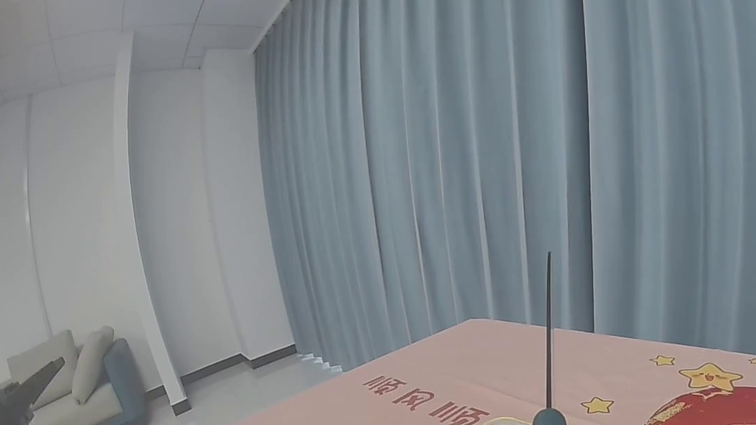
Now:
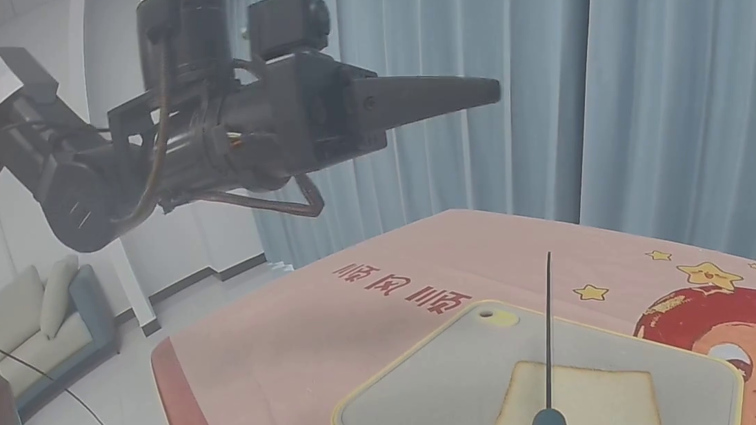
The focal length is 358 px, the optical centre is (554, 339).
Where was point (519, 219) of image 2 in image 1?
[534, 329]
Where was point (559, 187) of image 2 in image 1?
[573, 293]
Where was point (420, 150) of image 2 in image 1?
[443, 259]
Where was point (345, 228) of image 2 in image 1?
[375, 332]
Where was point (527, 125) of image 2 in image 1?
[540, 233]
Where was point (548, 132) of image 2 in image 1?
[560, 238]
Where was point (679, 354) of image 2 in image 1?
out of view
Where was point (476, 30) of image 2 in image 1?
[489, 146]
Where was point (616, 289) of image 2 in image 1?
[620, 400]
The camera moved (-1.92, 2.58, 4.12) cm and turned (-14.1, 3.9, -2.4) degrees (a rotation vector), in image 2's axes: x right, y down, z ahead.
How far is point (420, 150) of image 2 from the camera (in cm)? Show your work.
Match in image 1: (443, 259)
Lens distortion: too large to triangulate
Depth ≈ 128.6 cm
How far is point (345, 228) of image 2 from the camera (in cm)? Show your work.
Match in image 1: (375, 332)
Lens distortion: too large to triangulate
Depth ≈ 177.1 cm
